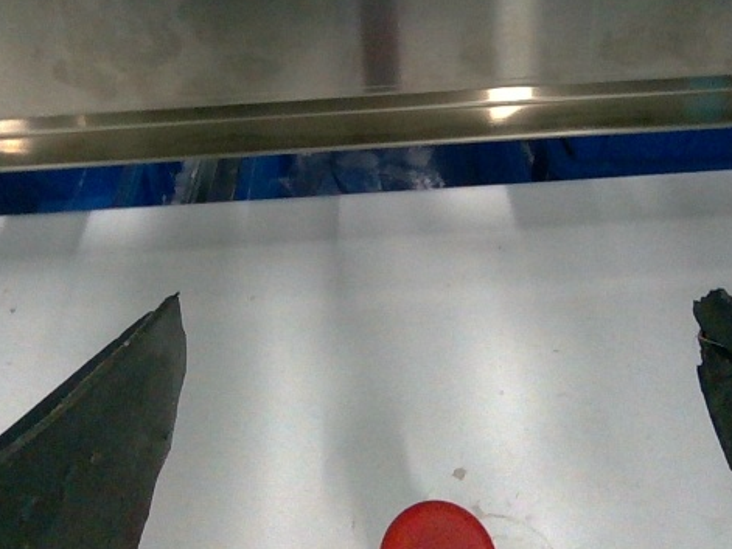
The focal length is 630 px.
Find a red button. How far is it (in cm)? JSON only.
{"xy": [435, 531], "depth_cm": 20.5}
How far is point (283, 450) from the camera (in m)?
0.293
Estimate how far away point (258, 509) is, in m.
0.276
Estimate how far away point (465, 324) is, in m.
0.336
